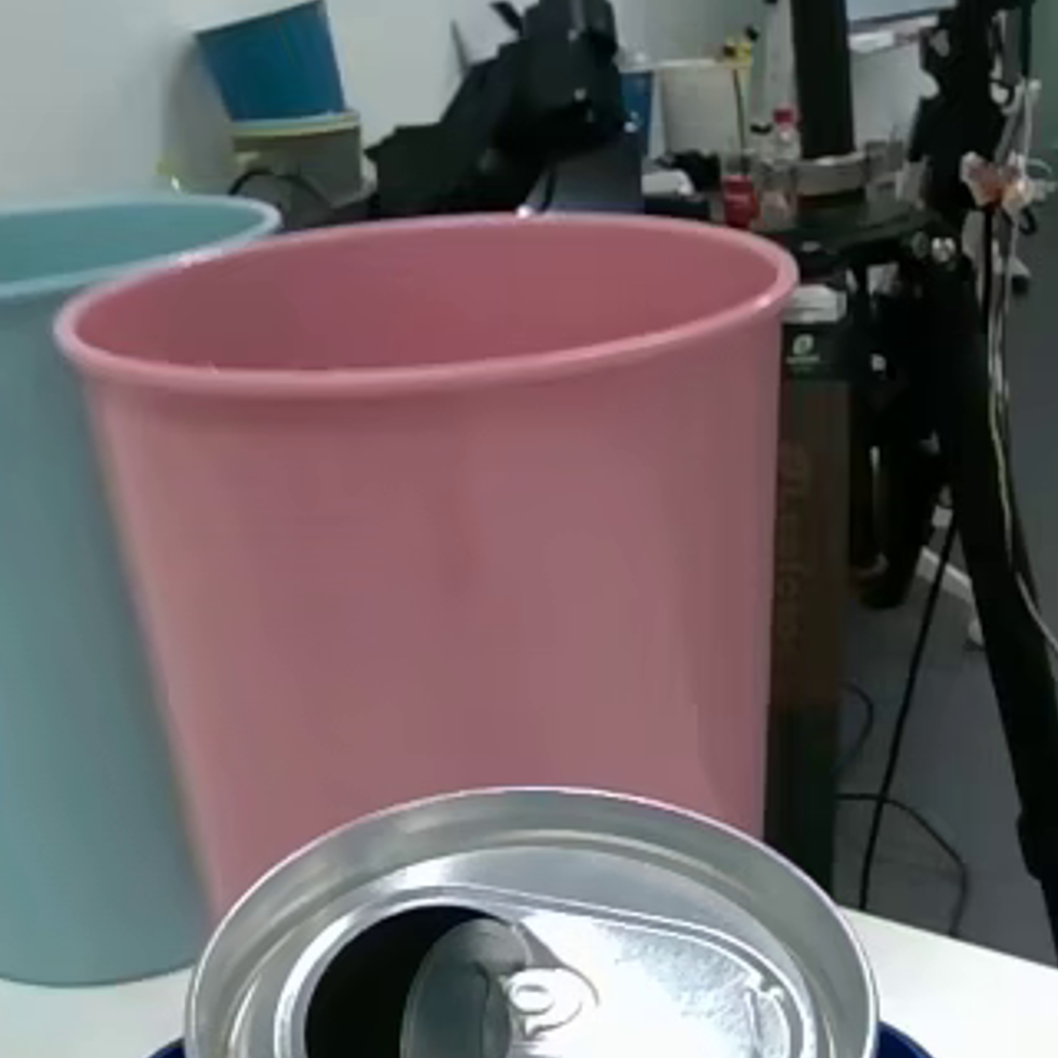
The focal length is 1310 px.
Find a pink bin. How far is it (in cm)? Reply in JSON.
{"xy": [342, 527], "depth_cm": 23.7}
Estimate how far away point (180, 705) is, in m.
0.29
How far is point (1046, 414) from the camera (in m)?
3.55
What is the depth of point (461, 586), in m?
0.24
